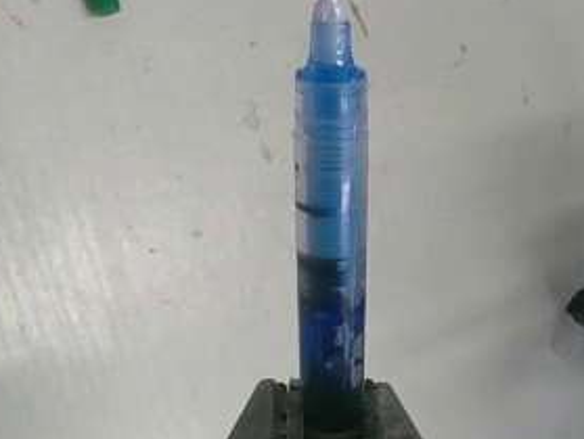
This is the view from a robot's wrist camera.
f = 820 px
> Tell which is farther away: the surface at x=149, y=306 or the surface at x=419, y=230.
surface at x=419, y=230
> Estimate the camera's range to the surface at x=105, y=304. Use millimetres. Number only.
266
> Camera-to-surface at x=538, y=226 range in millimetres? Number only.
378
> What's the camera's distance to the surface at x=70, y=189 in millimetres? Number only.
265
> How far is the surface at x=415, y=226 from the surface at x=538, y=226 in millimetres? Number only.
76
> depth from camera for the surface at x=109, y=44
Use millimetres. Number only.
277
> What distance separates the surface at x=415, y=226 from the camera in millimetres? Number only.
337
> Between the surface at x=109, y=44 and the surface at x=70, y=189, what's the distance in millimetres? Number only.
50
